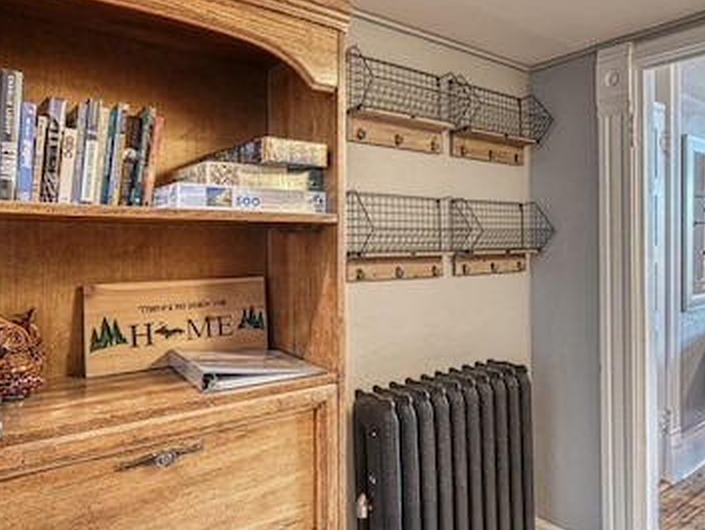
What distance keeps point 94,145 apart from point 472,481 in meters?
1.48

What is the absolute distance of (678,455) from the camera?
3039 mm

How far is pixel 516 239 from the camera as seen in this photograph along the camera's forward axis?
223cm

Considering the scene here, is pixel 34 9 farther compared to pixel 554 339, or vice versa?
pixel 554 339

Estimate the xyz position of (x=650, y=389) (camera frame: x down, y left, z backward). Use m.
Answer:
(0.48, -1.14, -1.95)

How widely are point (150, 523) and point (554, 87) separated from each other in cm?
200

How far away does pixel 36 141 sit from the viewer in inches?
45.2

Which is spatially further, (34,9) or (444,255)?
(444,255)

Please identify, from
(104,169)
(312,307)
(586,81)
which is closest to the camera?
(104,169)

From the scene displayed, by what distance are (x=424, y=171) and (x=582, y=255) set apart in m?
0.74

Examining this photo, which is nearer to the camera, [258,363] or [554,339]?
[258,363]

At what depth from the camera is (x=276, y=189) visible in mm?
1349

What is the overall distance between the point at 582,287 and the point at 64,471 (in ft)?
5.77

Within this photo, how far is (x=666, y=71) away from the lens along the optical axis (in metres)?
2.79

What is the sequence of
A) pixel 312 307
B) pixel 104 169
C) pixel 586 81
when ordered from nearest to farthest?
1. pixel 104 169
2. pixel 312 307
3. pixel 586 81

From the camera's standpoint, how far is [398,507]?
5.59 feet

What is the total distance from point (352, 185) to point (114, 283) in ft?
2.49

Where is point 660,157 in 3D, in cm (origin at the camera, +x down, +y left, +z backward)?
(-62, -179, -286)

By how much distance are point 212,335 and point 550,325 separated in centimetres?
139

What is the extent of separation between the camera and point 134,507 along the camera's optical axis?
3.95ft

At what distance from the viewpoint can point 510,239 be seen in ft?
7.28

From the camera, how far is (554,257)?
87.7 inches

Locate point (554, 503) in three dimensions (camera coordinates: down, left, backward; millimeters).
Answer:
(1012, -872, -2282)
